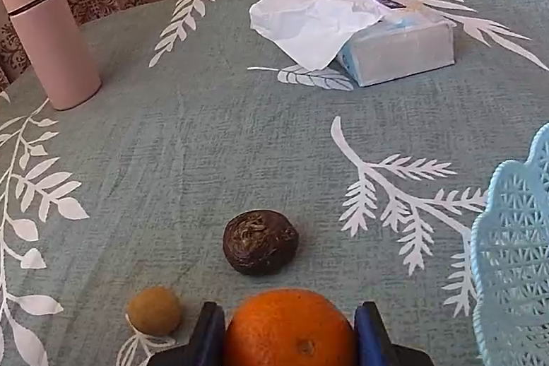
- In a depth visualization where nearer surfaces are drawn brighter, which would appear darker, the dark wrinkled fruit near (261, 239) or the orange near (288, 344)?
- the dark wrinkled fruit
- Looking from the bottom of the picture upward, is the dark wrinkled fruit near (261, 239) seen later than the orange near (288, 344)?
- yes
